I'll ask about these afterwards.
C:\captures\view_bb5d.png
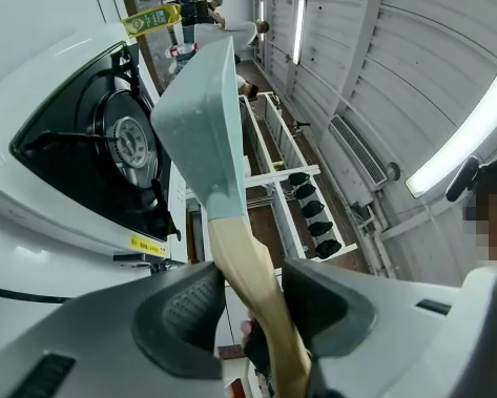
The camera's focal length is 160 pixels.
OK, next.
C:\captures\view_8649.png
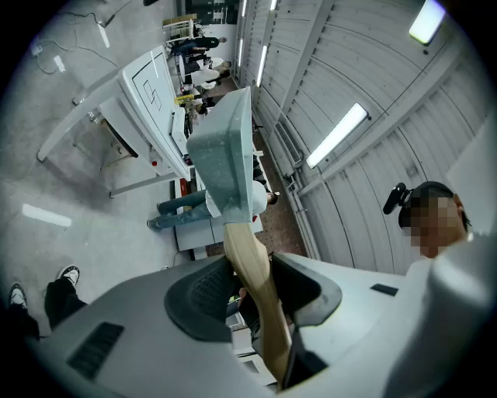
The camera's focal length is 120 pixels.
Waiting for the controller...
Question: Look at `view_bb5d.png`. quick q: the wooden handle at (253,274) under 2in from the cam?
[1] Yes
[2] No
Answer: [2]

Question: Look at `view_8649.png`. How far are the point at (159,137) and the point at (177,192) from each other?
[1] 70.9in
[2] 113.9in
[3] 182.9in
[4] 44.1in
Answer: [1]

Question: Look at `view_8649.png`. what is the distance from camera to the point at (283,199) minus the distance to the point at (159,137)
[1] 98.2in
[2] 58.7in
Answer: [1]

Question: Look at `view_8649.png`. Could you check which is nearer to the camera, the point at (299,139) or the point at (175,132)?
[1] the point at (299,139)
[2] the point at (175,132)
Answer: [2]

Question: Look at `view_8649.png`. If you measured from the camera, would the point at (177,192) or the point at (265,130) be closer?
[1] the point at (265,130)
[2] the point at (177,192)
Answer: [2]

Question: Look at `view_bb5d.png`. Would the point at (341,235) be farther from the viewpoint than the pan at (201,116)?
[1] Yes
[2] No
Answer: [1]

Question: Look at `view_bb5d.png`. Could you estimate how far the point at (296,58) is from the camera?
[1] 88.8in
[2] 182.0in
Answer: [1]

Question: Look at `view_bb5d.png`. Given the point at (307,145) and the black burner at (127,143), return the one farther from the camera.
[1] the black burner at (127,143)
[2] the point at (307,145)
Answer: [2]

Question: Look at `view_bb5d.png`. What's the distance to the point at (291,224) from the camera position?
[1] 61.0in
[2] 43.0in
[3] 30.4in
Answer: [1]

